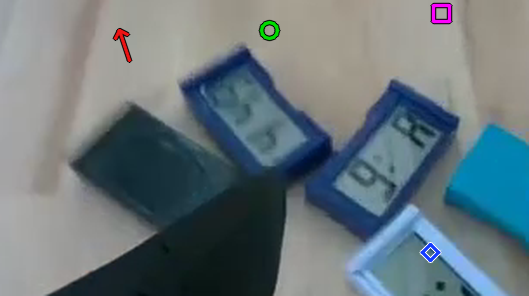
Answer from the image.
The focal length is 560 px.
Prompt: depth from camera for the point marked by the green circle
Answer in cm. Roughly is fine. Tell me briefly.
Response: Approximately 27 cm.

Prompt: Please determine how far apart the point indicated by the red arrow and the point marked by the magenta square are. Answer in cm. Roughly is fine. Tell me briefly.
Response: Around 16 cm, point to point.

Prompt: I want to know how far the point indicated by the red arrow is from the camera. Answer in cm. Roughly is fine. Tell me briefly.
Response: I'd estimate 28 cm.

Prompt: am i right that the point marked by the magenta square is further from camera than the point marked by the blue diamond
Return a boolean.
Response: true

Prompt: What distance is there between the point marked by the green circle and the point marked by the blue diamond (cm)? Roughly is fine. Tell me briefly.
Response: Just about 13 cm.

